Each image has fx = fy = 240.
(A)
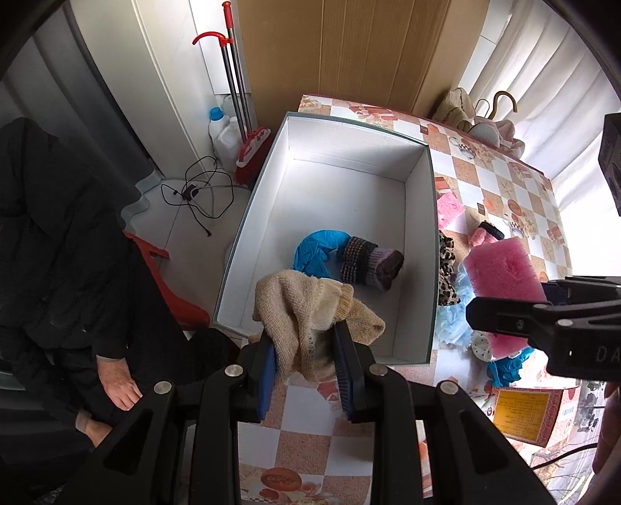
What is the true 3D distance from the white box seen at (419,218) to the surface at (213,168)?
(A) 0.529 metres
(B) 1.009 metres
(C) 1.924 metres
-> B
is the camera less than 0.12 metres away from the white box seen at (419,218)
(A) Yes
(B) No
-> B
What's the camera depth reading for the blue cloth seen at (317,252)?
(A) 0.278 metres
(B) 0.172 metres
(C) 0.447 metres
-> A
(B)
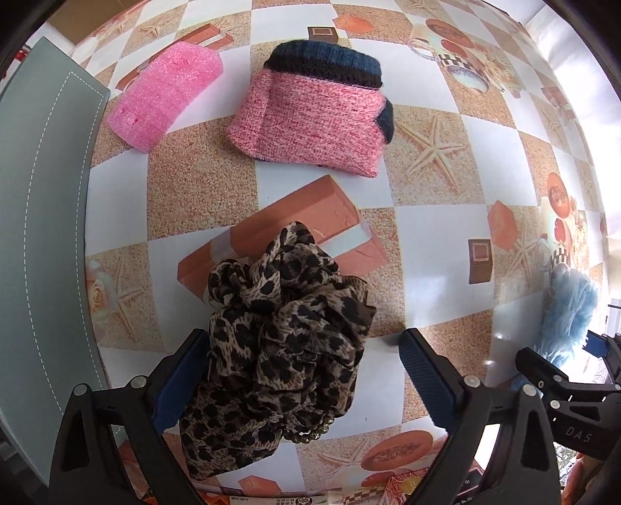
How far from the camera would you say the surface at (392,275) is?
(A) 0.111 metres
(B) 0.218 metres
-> A
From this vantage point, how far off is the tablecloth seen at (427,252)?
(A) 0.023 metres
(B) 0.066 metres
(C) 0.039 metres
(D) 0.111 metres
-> D
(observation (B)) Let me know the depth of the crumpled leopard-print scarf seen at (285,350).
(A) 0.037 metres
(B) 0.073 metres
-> B
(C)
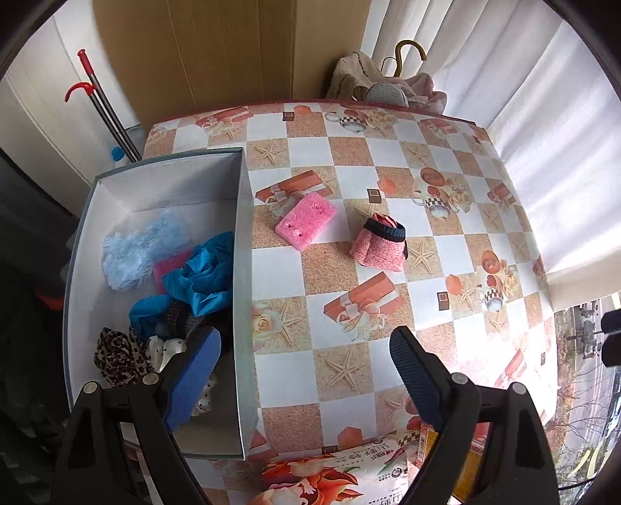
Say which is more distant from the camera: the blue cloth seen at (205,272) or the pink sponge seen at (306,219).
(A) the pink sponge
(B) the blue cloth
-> A
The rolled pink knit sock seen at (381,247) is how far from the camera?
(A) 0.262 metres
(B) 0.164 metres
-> A
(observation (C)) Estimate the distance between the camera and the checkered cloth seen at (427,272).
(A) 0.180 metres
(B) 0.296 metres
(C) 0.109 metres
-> B
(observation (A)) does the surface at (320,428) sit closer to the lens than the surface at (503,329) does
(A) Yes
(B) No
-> B
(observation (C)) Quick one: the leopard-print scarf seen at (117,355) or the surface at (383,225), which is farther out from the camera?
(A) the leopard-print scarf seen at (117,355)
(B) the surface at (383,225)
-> B
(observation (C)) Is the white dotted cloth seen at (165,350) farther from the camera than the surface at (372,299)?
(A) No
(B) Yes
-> A
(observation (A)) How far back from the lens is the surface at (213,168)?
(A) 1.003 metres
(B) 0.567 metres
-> A
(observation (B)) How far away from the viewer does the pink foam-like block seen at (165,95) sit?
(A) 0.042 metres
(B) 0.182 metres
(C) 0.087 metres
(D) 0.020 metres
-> C
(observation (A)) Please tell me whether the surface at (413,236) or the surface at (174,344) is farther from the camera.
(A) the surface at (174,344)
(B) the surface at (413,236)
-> A
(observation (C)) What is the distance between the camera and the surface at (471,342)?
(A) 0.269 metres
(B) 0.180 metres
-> A
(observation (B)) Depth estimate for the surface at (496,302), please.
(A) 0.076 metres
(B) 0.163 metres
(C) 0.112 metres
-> C
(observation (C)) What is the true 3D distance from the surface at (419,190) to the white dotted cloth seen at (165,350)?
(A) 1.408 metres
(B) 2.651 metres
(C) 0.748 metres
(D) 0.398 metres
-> D
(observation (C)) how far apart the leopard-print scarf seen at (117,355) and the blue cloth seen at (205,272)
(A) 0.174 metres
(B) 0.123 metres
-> B
